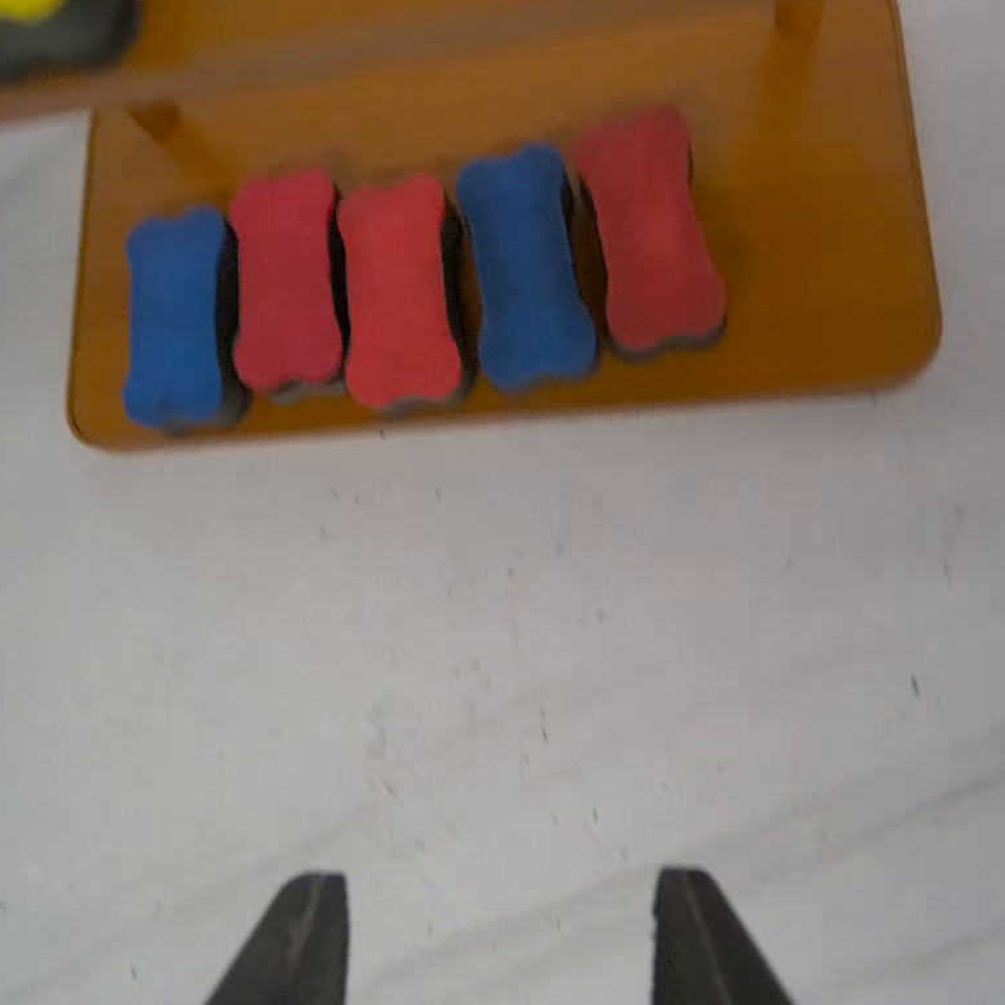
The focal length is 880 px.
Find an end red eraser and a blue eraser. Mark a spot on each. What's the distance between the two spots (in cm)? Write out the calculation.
End red eraser: at (289, 345), depth ≈ 28.4 cm
Blue eraser: at (516, 199), depth ≈ 27.6 cm
Gap across the image ≈ 8.5 cm
Depth gap = 28.4 − 27.6 = 0.8 cm
Straight-line distance = √(gap across the image² + depth gap²) = √(8.5² + 0.8²) = 8.5 cm
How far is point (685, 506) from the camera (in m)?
0.276
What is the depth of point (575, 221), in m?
0.281
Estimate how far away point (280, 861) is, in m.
0.277
